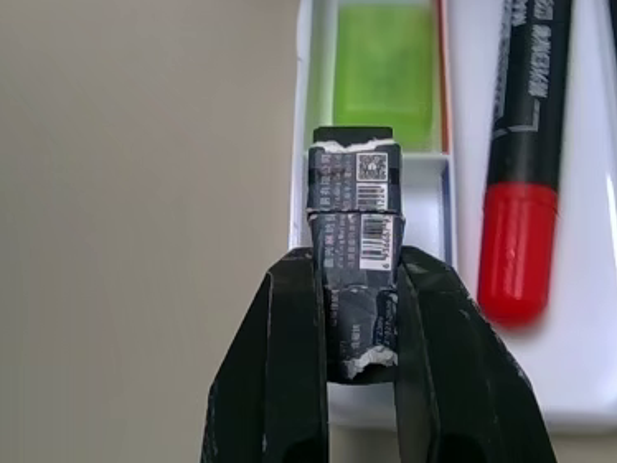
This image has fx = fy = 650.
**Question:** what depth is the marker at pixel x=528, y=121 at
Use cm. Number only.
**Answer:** 15.8

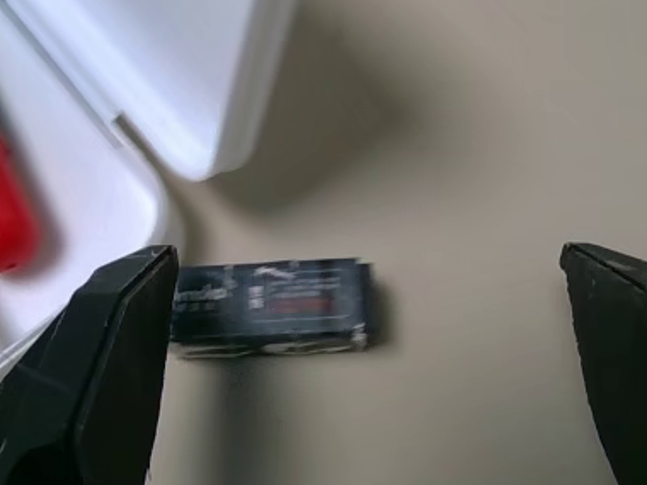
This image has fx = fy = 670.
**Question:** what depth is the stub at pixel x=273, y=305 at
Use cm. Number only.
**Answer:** 12.8

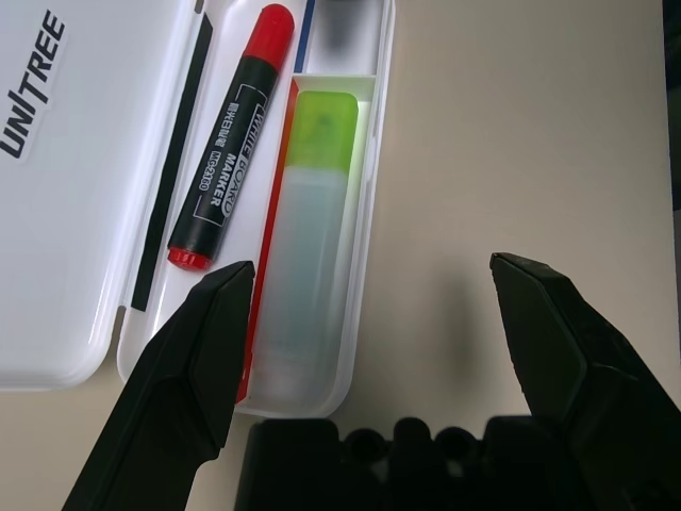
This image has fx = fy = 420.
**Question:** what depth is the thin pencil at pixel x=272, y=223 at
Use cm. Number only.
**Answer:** 16.5

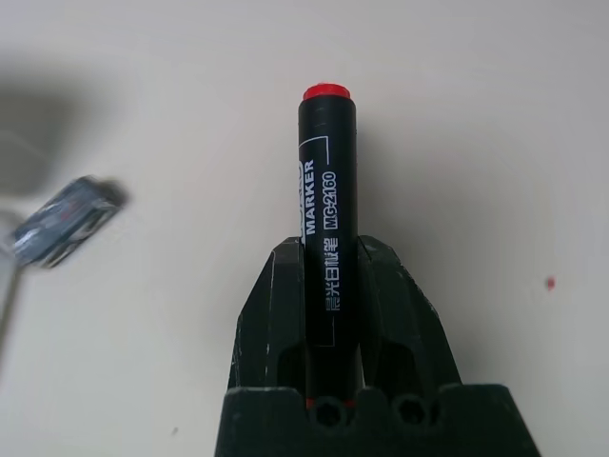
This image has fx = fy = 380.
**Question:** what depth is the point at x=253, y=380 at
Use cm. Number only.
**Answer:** 7.2

